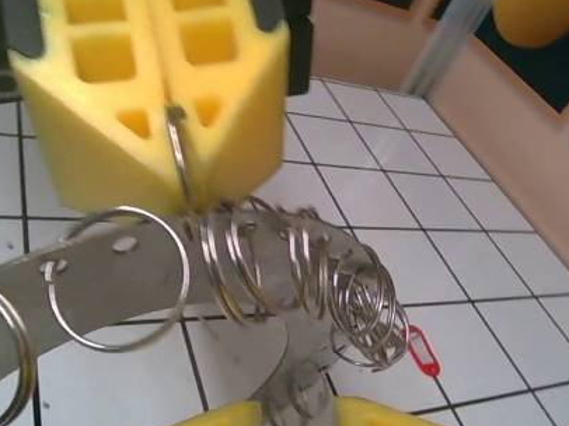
The spot at pixel (254, 112) or the spot at pixel (555, 185), which one's closer? Answer: The spot at pixel (254, 112).
Along the viewing direction, how far away is the spot at pixel (257, 164)? I need it in inches. Answer: Around 4.3 inches.
For my depth test, please say which of the spot at pixel (530, 37) and the spot at pixel (442, 412) is the farther object. Answer: The spot at pixel (530, 37).
In the actual world, the spot at pixel (442, 412) is how far from the spot at pixel (323, 122)? I need it in inches. Answer: Around 15.6 inches.
Looking at this photo, what's the depth of the spot at pixel (323, 122)? I need it in inches. Answer: Around 27.8 inches.
